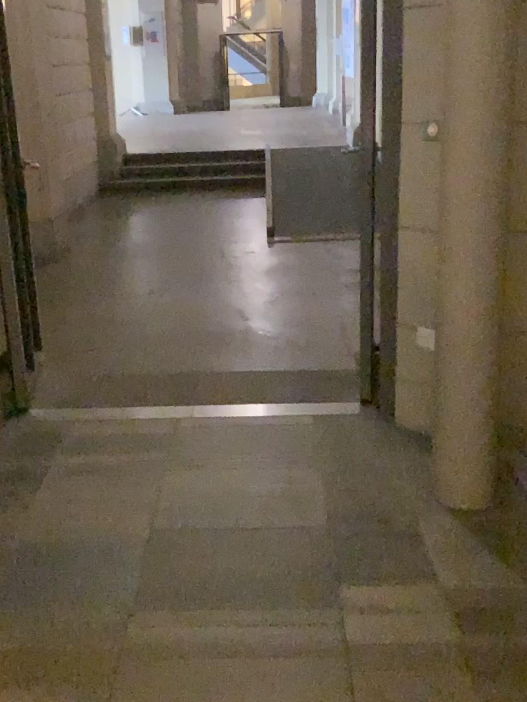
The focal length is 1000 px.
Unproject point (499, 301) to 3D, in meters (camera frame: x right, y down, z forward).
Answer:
(0.91, -0.19, 3.92)

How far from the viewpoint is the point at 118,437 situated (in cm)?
412

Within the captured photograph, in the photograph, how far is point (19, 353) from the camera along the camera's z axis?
4.73 metres

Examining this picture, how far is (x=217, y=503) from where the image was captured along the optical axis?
11.5 ft

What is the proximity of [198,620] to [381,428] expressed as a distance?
157 cm

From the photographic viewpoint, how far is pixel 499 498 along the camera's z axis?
346 centimetres

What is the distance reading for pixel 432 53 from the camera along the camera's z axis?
3.63 metres

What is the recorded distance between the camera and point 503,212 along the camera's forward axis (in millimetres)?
3766

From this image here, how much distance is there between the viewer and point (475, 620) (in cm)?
275

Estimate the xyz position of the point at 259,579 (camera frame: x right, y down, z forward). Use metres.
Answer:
(-0.01, 0.69, 3.00)

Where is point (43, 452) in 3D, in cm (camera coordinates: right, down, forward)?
(-89, 41, 399)

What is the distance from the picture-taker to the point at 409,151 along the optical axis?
3917mm

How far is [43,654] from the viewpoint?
263cm
